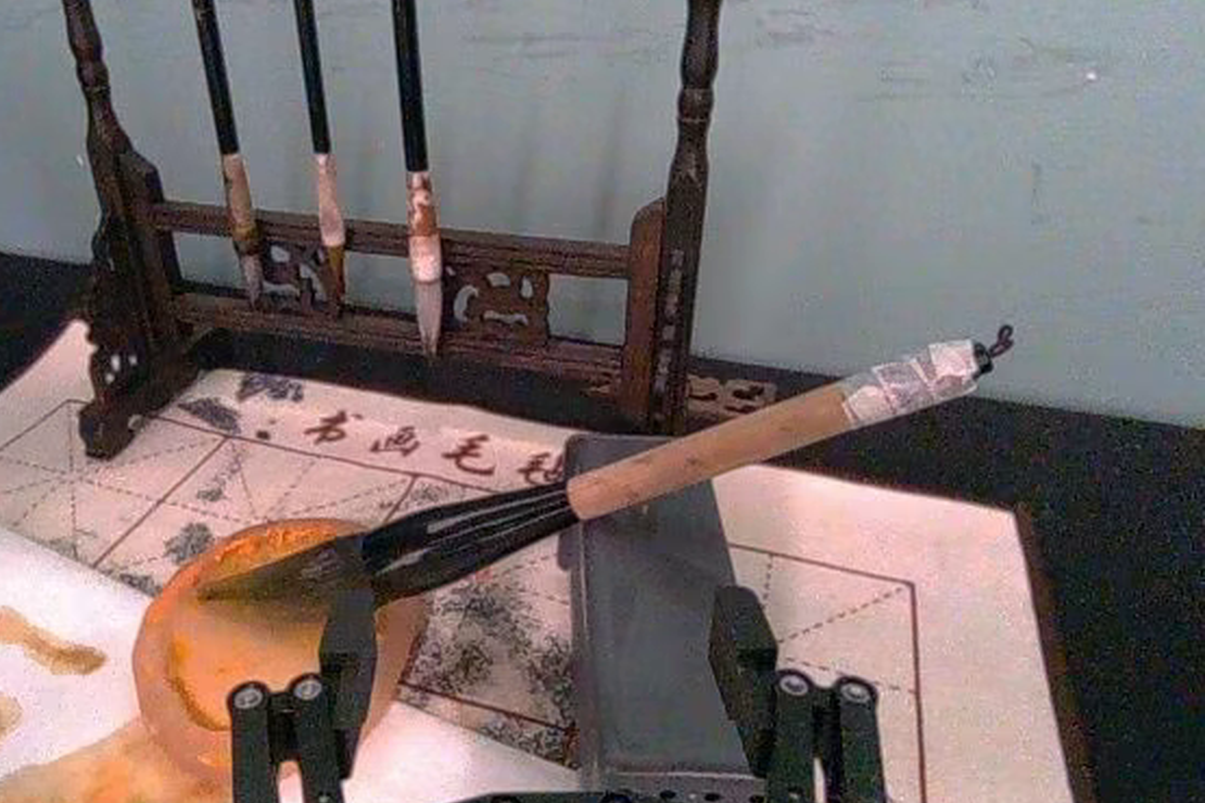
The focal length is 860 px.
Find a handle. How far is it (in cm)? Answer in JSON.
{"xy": [941, 372], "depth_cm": 20.9}
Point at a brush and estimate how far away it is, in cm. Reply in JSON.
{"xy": [430, 550], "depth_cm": 26.7}
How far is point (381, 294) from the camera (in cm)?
52.5
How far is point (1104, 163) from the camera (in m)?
0.357
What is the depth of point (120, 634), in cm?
30.2
